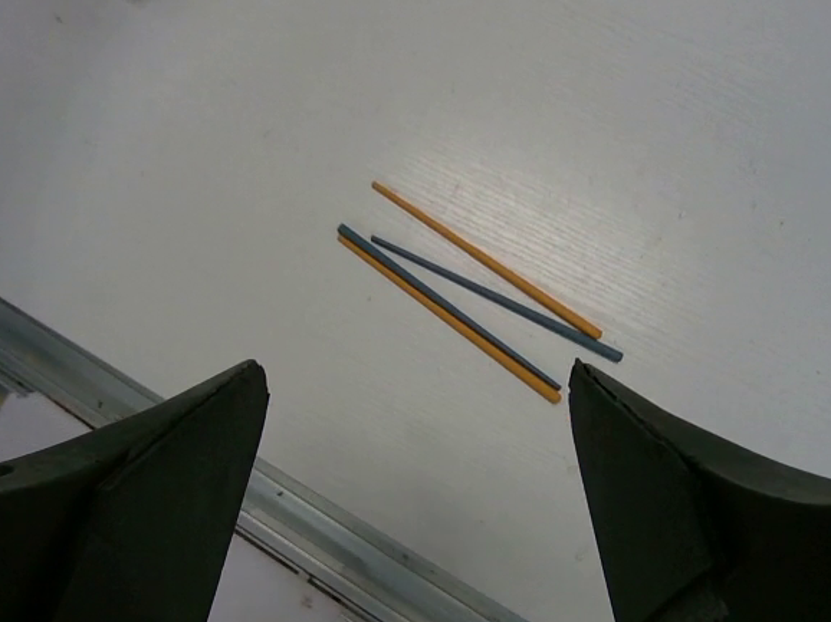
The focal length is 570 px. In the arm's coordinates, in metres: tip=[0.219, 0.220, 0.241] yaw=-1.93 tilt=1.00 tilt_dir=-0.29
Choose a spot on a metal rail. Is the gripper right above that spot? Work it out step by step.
Metal rail: pixel (340, 535)
Spot straight below the gripper: (466, 375)
Error right in the picture ≈ -0.086 m
Error up in the picture ≈ -0.109 m
Picture right, in the arm's axes = (cos(yaw), sin(yaw)) = (cos(-1.93), sin(-1.93)) = (-0.352, -0.936)
Picture up, in the arm's axes = (-sin(yaw), cos(yaw)) = (0.936, -0.352)
Move = error right × picture right + error up × picture up = -0.086 × (-0.352, -0.936) + (-0.109) × (0.936, -0.352) = (-0.072, 0.119) m
Target = tip + move = (0.219, 0.220) + (-0.072, 0.119) = (0.147, 0.339) m
Distance to move = √((-0.072)² + 0.119²) = 0.139 m
Lined up (within 0.02 m)? 0.139 ≥ 0.02, so no
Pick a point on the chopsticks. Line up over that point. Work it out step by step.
Chopsticks: pixel (482, 259)
Spot straight below the gripper: (466, 375)
Error right in the picture ≈ 0.010 m
Error up in the picture ≈ 0.079 m
Picture right, in the arm's axes = (cos(yaw), sin(yaw)) = (cos(-1.93), sin(-1.93)) = (-0.352, -0.936)
Picture up, in the arm's axes = (-sin(yaw), cos(yaw)) = (0.936, -0.352)
Move = error right × picture right + error up × picture up = 0.010 × (-0.352, -0.936) + 0.079 × (0.936, -0.352) = (0.070, -0.037) m
Target = tip + move = (0.219, 0.220) + (0.070, -0.037) = (0.289, 0.183) m
Distance to move = √(0.070² + (-0.037)²) = 0.079 m
Lined up before moving (within 0.02 m)? 0.079 ≥ 0.02, so no
